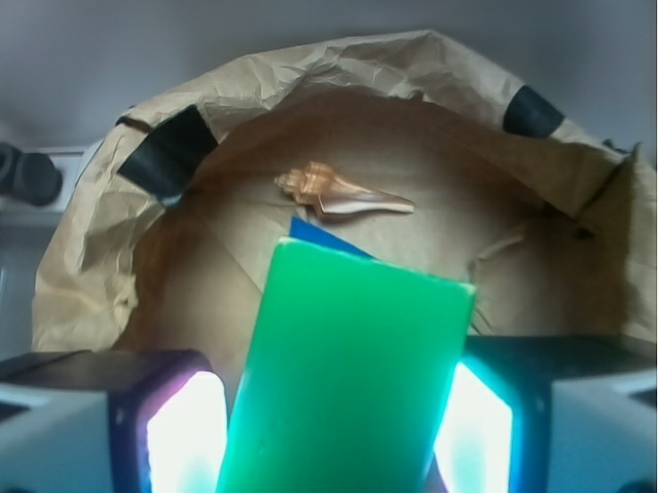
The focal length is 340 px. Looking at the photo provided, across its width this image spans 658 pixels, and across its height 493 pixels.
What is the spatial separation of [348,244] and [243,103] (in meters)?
0.102

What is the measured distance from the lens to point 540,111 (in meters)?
0.121

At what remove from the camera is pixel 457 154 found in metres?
0.196

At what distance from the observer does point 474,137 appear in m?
0.165

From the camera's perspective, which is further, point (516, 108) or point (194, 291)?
point (194, 291)

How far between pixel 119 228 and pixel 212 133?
0.171 feet

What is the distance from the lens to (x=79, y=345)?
107 mm

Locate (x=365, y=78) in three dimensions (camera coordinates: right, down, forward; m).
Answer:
(0.022, -0.071, 0.137)

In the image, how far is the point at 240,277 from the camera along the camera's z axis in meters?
0.214

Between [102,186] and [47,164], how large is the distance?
0.187 metres

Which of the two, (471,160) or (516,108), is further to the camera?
(471,160)

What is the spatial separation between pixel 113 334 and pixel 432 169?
18.7cm

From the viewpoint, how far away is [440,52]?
0.421ft

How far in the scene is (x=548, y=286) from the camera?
0.632 ft

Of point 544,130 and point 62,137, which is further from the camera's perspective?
point 62,137

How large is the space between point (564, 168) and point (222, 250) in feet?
0.607

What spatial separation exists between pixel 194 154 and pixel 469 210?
161mm

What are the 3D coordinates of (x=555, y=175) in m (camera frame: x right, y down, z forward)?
(0.103, -0.032, 0.138)

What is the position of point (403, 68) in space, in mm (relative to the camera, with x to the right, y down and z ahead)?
(37, -75, 135)

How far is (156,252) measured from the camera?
213mm

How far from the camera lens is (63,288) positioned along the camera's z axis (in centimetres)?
12.0
